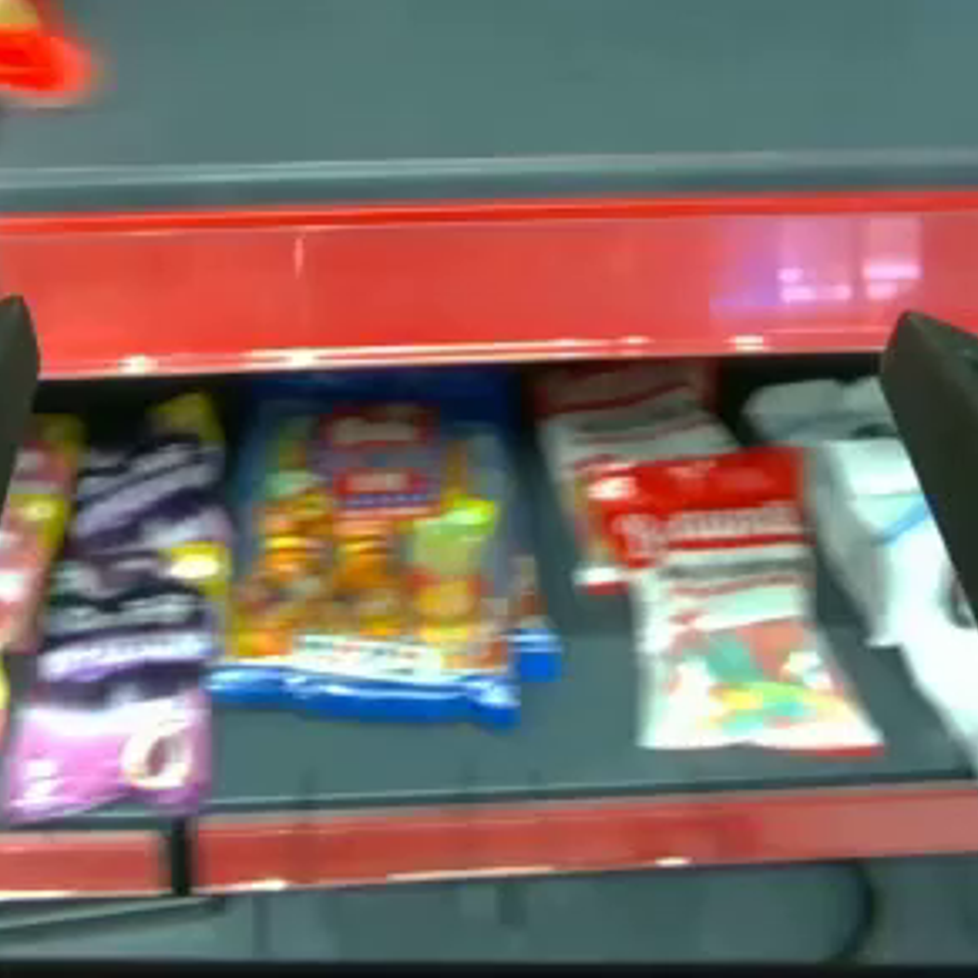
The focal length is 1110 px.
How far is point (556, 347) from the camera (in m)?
0.253
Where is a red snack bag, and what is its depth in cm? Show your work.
Position in the image: (704, 512)
Endpoints: (698, 457), (761, 743)
Span in the image = √((761 − 698)² + (743 − 457)²) = 293 px
Actual span ≈ 15.2 cm
Distance = focal length × actual span ÷ span in the image = 1110 × 15.2 ÷ 293 = 57.6 cm
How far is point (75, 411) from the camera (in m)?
0.680
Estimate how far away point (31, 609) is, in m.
0.583
